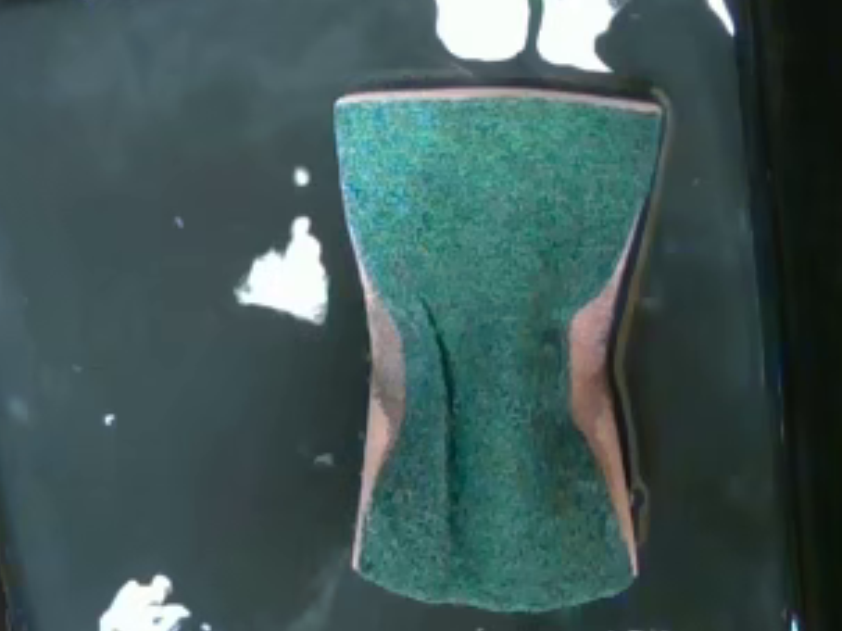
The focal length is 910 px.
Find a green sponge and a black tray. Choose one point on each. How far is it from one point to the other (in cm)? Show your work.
Green sponge: pixel (498, 179), depth ~ 15.3 cm
Black tray: pixel (68, 451), depth ~ 19.9 cm
Offset across the image ~ 10.6 cm
Depth offset = 19.9 - 15.3 = 4.6 cm
Total distance = sqrt(offset across the image**2 + depth offset**2) = sqrt(10.6**2 + 4.6**2) = 11.6 cm
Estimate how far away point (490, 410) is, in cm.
16.2
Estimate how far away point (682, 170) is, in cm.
17.3
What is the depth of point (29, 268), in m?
0.191
